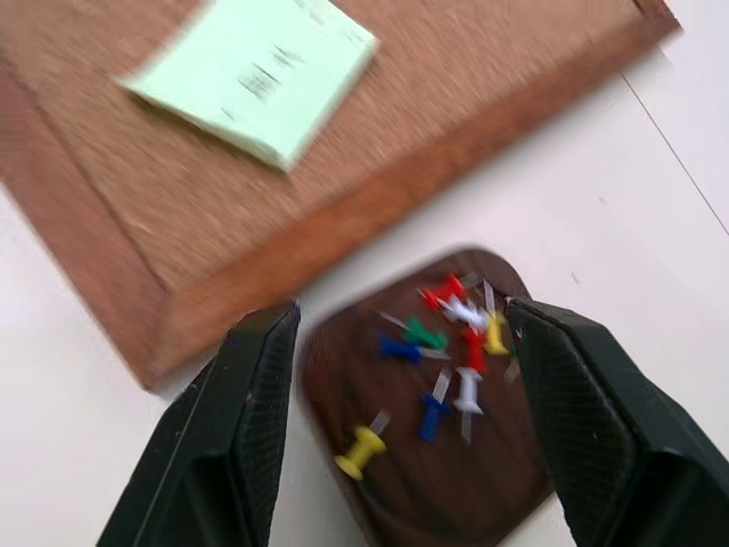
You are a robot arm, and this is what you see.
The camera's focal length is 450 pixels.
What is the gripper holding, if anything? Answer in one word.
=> Nothing
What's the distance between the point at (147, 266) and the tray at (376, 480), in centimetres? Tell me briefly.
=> Around 9.1 cm, point to point.
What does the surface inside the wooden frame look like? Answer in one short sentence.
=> It is brown with a speckled, grainy texture.
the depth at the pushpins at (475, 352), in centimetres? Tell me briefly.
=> Somewhere near 15.3 cm.
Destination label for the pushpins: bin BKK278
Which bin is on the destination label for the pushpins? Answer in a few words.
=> Bin BKK278
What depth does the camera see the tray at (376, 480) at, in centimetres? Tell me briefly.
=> About 13.4 cm.
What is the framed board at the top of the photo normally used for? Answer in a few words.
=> Pinning up notes
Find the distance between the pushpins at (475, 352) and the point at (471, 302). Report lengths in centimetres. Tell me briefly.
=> Around 1.7 cm, point to point.
